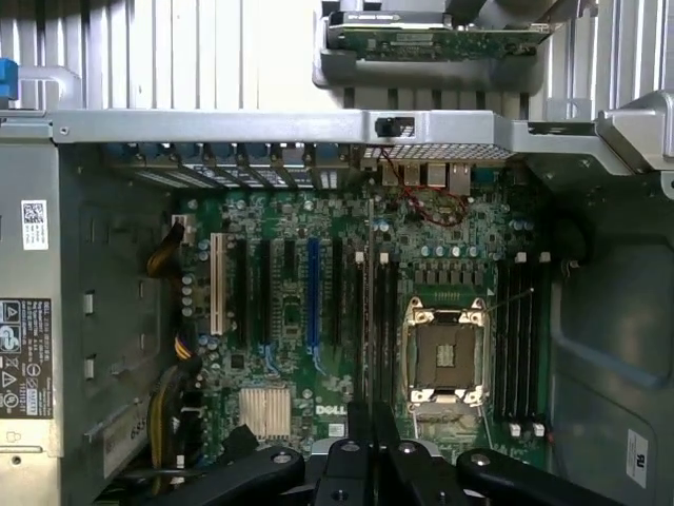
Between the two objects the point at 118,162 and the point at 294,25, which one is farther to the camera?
the point at 294,25

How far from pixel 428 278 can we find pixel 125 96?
12.46 inches

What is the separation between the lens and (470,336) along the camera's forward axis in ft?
1.19

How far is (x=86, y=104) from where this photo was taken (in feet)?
1.22

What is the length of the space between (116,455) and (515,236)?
0.35 metres

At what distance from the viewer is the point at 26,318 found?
0.702 feet

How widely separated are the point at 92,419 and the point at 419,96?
35.5 cm

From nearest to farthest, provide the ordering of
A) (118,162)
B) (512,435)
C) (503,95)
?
(118,162)
(512,435)
(503,95)

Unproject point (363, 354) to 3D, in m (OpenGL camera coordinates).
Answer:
(0.024, -0.084, -0.362)

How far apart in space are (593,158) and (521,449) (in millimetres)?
268

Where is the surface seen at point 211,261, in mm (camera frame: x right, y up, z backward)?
(-104, -3, -346)

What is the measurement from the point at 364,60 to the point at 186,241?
0.22 metres

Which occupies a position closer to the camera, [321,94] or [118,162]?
[118,162]

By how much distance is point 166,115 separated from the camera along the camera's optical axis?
206mm

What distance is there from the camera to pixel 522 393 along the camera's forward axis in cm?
36.4

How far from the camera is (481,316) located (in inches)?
14.25

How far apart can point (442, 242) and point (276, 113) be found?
0.676 ft

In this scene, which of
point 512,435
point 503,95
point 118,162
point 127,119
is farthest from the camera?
point 503,95

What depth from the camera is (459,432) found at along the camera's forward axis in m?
0.37

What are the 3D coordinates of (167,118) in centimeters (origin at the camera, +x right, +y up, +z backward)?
(-8.4, 7.0, -20.6)

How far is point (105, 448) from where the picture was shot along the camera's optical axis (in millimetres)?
262

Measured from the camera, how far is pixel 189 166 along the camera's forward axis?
254 mm

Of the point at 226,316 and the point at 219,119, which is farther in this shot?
the point at 226,316
